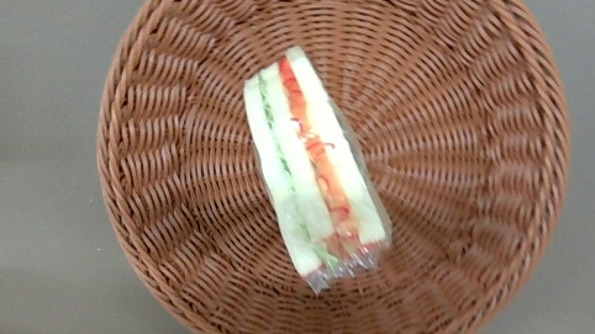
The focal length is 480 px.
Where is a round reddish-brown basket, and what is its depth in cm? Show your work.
Location: (425, 46)
Edges: (99, 142), (568, 142)
Size in the image = 568 − 99 = 469 px
True size ≈ 28.6 cm
Depth = focal length × true size / size in the image = 480 × 28.6 / 469 = 29.3 cm
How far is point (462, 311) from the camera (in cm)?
31.4
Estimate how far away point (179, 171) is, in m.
0.341
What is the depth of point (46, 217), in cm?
35.9
